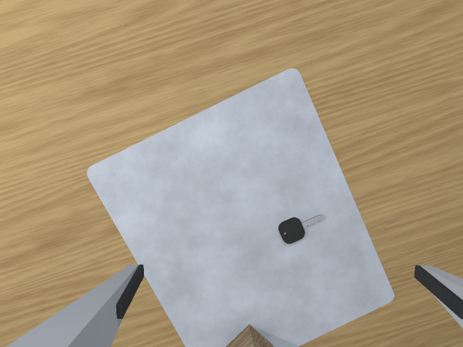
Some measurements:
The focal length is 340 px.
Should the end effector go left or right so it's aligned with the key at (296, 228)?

right

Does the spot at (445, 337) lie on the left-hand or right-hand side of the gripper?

right

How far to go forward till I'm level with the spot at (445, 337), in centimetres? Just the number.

26.3

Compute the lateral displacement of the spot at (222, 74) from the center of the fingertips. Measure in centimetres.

left: 2.6

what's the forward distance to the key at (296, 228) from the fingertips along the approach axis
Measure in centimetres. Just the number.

25.0

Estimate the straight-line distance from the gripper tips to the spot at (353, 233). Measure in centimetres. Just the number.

29.8

